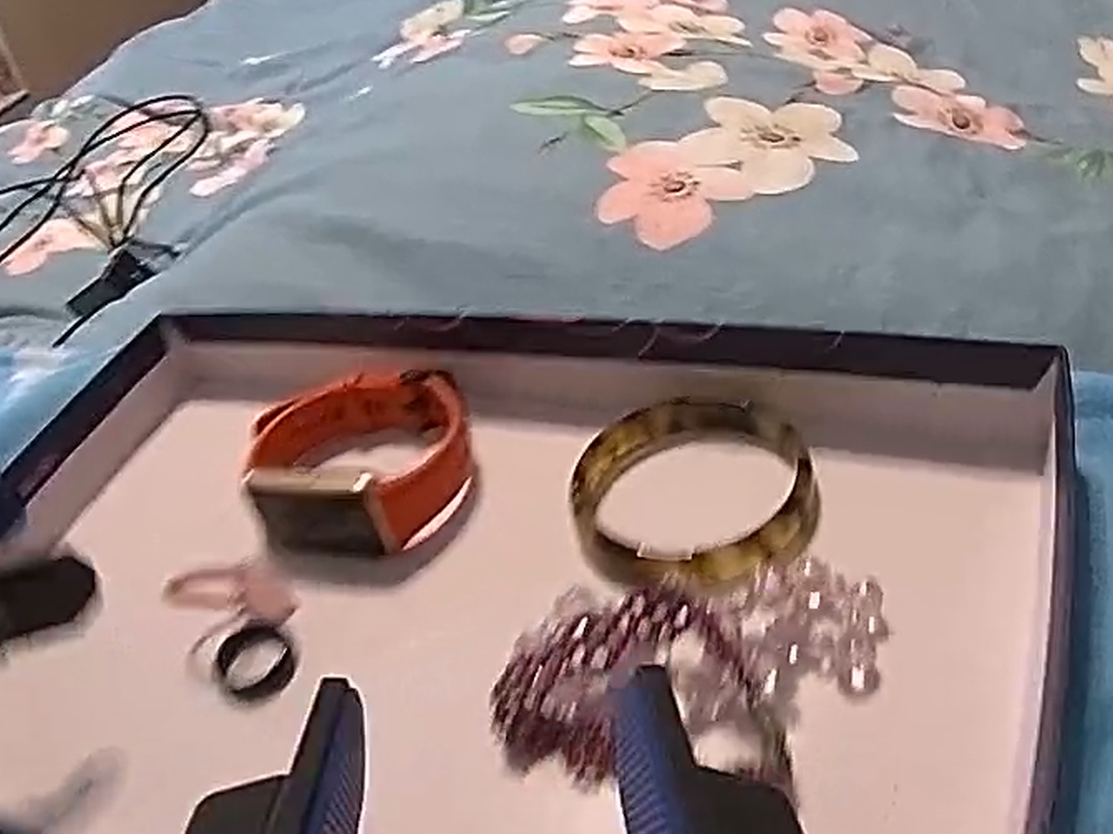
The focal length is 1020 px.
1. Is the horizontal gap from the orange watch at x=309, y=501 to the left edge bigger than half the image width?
No.
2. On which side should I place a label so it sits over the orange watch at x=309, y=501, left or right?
Left.
